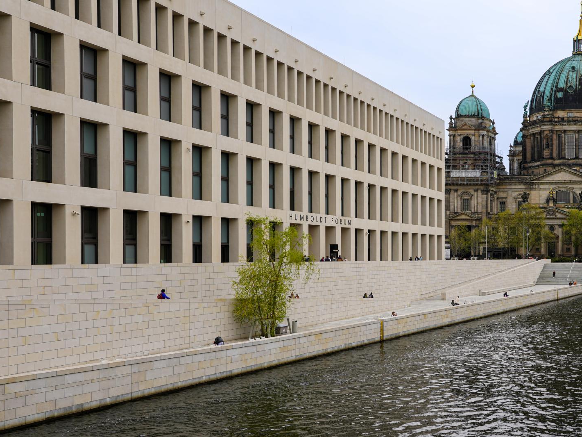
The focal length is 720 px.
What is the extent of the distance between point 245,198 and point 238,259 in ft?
13.1

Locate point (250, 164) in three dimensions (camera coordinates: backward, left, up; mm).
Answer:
(-48765, 2774, 3675)

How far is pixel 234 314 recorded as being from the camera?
34.5m

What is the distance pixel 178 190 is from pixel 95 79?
26.3 ft

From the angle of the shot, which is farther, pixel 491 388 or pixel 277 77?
pixel 277 77

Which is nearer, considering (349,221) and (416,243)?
(349,221)

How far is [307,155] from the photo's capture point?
54508 mm

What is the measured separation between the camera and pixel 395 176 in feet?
231

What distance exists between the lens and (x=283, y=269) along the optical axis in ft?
121

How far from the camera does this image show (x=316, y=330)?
3632 cm

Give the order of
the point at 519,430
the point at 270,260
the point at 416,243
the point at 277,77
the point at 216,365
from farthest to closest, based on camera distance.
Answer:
the point at 416,243 > the point at 277,77 > the point at 270,260 > the point at 216,365 > the point at 519,430

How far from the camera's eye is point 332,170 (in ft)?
190

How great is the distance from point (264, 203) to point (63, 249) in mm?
17443

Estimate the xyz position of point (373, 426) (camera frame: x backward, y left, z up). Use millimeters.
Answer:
(-23016, -2641, -6622)

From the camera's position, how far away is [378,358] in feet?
115

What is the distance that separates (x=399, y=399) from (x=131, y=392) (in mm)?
9723

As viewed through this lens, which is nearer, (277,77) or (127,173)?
(127,173)

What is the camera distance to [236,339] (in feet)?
114

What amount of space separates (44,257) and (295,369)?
13.1 metres

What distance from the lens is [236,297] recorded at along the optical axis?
115ft

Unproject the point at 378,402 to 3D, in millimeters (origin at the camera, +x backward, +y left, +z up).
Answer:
(-26082, -3170, -6659)

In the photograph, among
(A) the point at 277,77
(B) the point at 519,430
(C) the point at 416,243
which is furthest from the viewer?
(C) the point at 416,243

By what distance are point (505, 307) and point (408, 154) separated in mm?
18757
